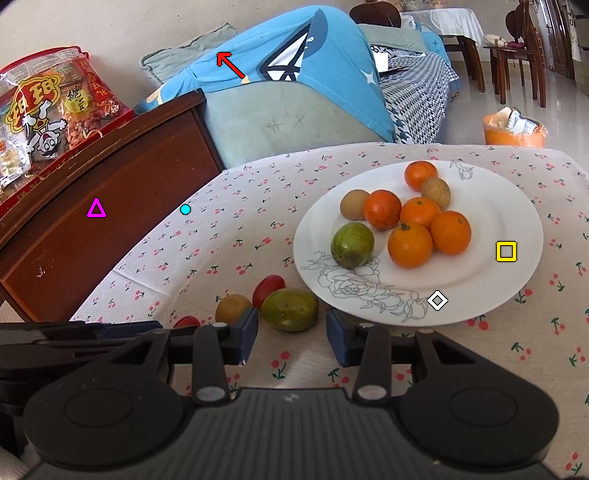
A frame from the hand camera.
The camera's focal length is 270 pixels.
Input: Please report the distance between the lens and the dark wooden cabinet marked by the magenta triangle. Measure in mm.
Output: about 322 mm
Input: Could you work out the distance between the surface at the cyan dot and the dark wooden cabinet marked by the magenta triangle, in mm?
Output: about 144 mm
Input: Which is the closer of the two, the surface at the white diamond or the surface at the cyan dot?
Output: the surface at the white diamond
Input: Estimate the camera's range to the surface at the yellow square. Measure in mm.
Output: about 142 mm
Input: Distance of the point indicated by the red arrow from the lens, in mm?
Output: about 355 mm
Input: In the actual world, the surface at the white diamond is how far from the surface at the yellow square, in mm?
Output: about 67 mm
